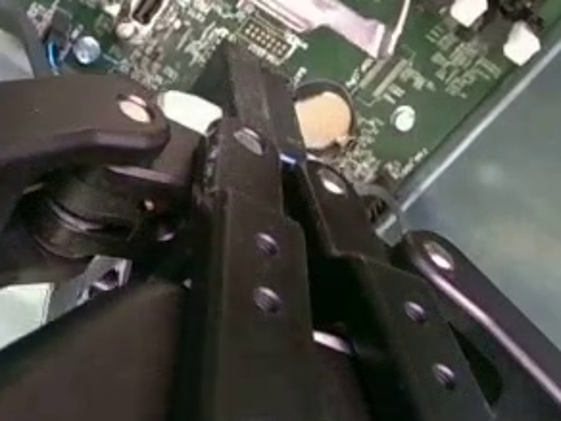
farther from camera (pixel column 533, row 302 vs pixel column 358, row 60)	Pixel column 358, row 60.
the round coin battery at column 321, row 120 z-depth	9.5 inches.
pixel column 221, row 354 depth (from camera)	2.9 inches.
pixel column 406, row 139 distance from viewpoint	10.0 inches.
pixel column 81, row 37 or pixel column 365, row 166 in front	Pixel column 81, row 37.
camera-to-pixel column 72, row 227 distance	4.3 inches.
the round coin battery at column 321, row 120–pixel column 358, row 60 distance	0.8 inches.
